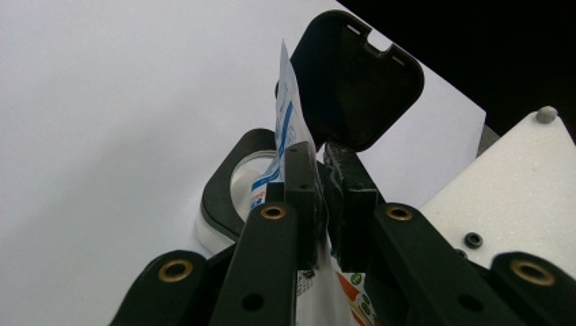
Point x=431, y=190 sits 341 mm from the camera.
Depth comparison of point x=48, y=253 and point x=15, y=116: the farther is point x=15, y=116.
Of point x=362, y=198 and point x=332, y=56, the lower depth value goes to point x=362, y=198.
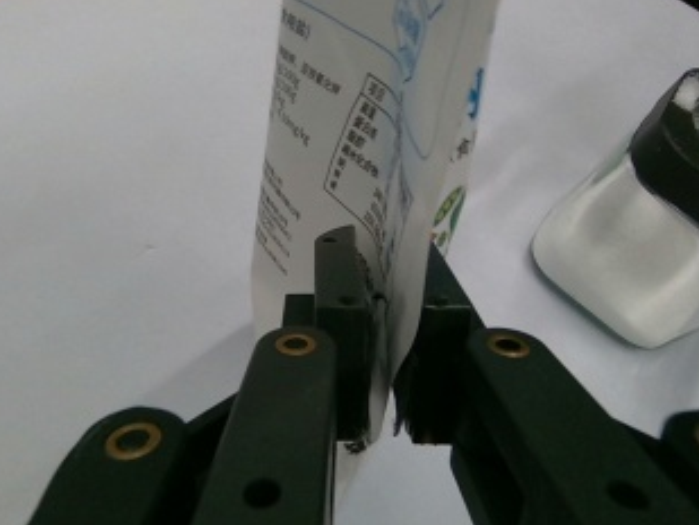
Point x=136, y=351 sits 160 mm from the camera.
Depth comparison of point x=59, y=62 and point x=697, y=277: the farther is point x=59, y=62.
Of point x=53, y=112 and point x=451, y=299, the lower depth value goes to point x=451, y=299.
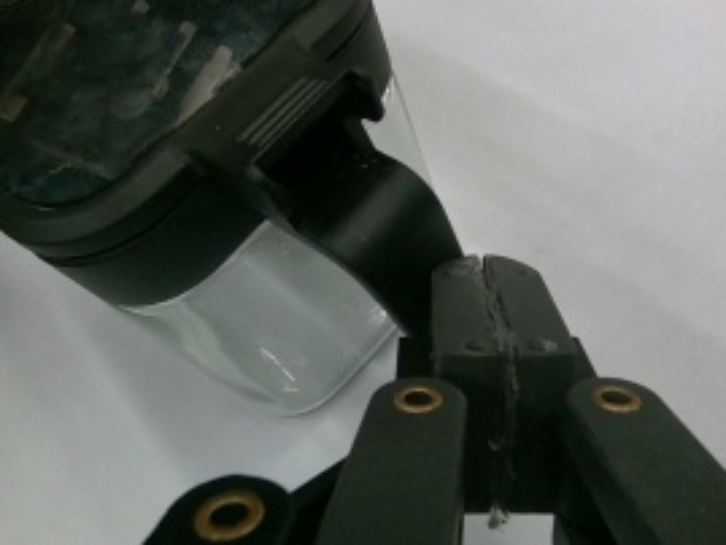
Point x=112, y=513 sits 161 mm from the camera.
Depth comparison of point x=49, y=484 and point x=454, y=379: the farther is point x=49, y=484.
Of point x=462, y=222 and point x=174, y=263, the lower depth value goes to point x=174, y=263.
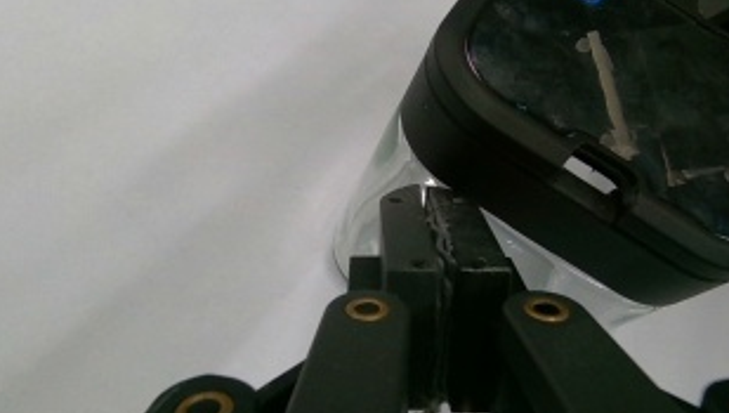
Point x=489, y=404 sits 83 mm from the camera.
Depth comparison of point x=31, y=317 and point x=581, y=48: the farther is point x=31, y=317.
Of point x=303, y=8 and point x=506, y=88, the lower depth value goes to point x=506, y=88.
